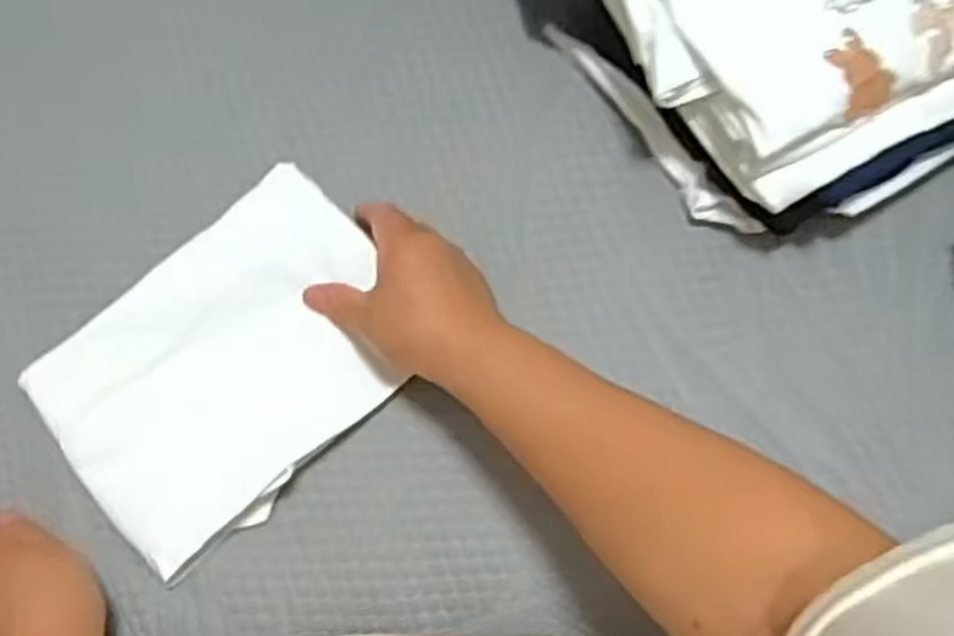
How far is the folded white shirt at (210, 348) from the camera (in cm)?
54.6
